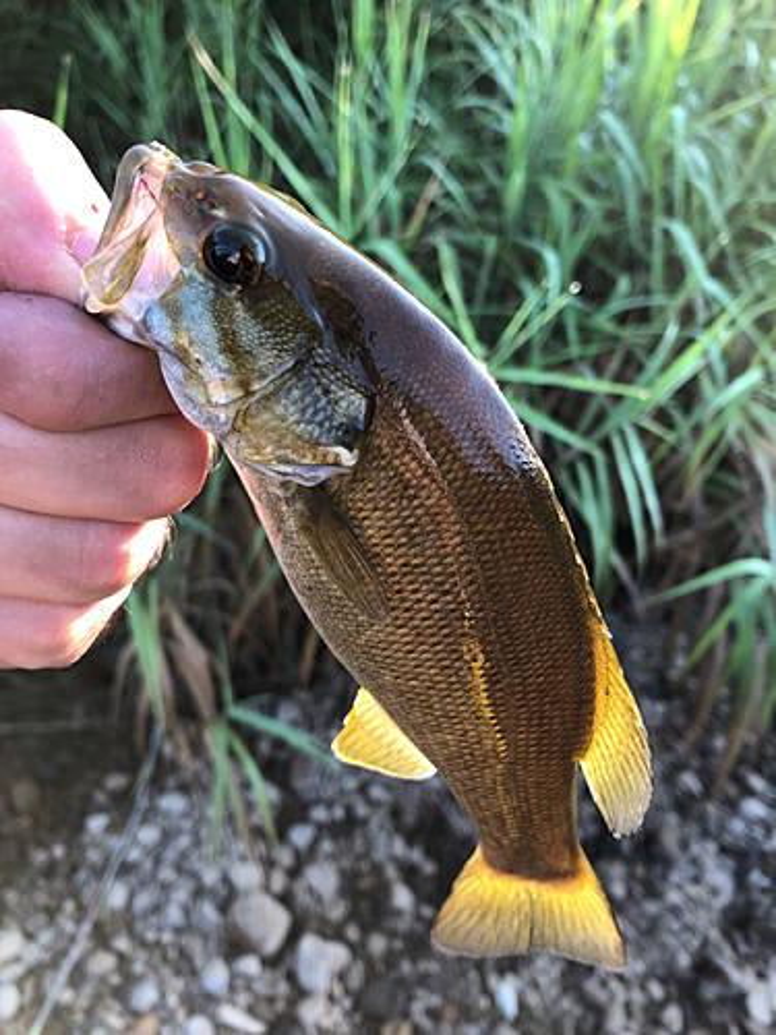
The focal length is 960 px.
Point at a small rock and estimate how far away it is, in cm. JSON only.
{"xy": [259, 922], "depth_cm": 55.3}
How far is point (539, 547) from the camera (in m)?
0.30
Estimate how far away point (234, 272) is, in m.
0.28
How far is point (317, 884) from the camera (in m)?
0.57
